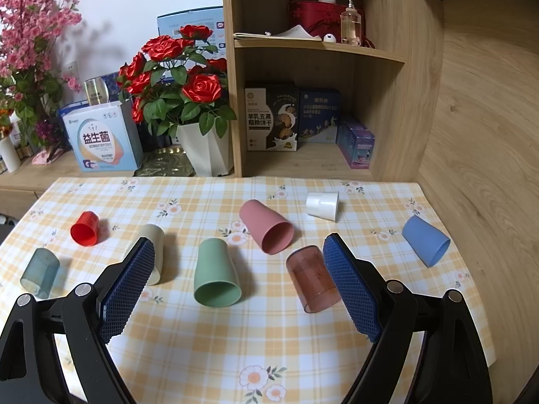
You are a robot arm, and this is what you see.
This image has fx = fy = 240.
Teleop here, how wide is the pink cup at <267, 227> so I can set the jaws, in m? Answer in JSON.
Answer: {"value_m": 0.064}
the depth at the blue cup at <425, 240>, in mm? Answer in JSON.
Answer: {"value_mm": 343}
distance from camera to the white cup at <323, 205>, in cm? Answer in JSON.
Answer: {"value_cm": 46.5}
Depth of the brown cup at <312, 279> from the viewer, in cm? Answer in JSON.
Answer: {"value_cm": 30.7}
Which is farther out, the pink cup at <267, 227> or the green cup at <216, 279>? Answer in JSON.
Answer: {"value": "pink cup"}
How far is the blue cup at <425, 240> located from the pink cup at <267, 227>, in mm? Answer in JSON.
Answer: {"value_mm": 325}
